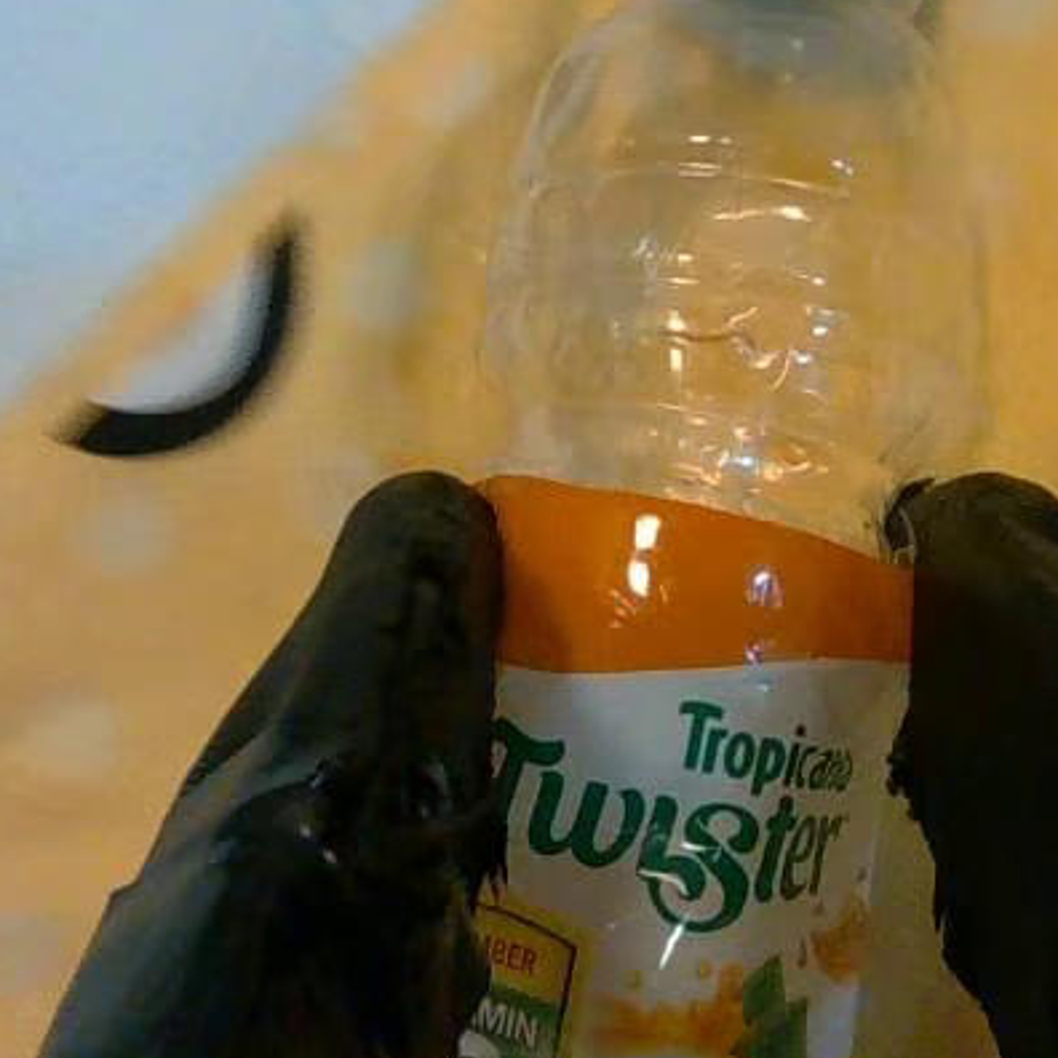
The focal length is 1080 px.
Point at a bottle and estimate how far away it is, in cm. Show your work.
Location: (736, 263)
Edges: (513, 428), (967, 443)
Size in the image = sqrt((967 - 513)**2 + (443 - 428)**2) = 454 px
Real size ~ 4.6 cm
Depth = focal length * real size / size in the image = 1080 * 4.6 / 454 = 10.9 cm
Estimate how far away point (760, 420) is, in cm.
9.6
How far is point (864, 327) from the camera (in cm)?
10.2
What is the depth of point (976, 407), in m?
0.114
